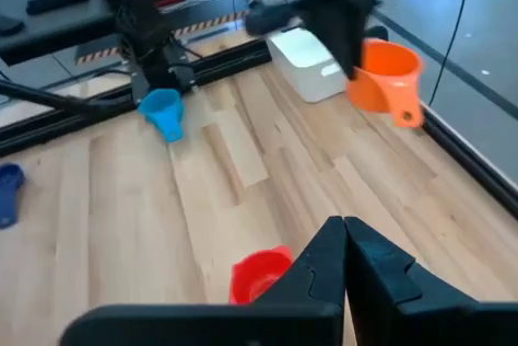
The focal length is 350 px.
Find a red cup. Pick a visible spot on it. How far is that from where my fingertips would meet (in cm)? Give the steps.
Where the fingertips would meet: pixel (346, 229), depth ≈ 10.9 cm
Red cup: pixel (258, 270), depth ≈ 40.5 cm
Ahead = object depth - fingertip depth = 40.5 - 10.9 = 29.6 cm
Right of the fingertips ≈ -7.2 cm
Down from the fingertips ≈ 9.8 cm
Straight-line distance = sqrt(ahead^2 + right^2 + down^2) = sqrt(29.6^2 + (-7.2)^2 + 9.8^2) = 32.0 cm
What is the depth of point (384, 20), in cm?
255.6
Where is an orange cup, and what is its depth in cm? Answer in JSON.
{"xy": [383, 89], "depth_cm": 35.6}
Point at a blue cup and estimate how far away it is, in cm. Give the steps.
Position in the image: (161, 106)
Opposite edges: (154, 125), (181, 101)
Size in pixels = sqrt((181 - 154)^2 + (125 - 101)^2) = 36 px
Real size ≈ 6.4 cm
Depth = focal length * real size / size in pixels = 350 * 6.4 / 36 = 62.2 cm
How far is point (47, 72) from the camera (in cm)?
88.3
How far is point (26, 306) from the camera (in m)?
0.448
